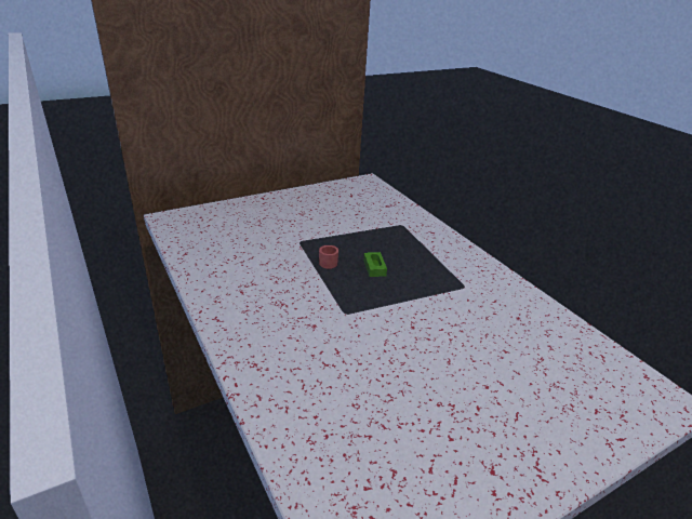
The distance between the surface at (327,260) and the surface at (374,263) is 10 cm.
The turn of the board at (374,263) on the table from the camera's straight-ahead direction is 11 deg.
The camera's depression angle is 33 deg.
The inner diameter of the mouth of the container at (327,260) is 3 cm.
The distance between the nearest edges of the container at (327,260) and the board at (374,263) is 5 cm.
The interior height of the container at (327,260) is 3 cm.
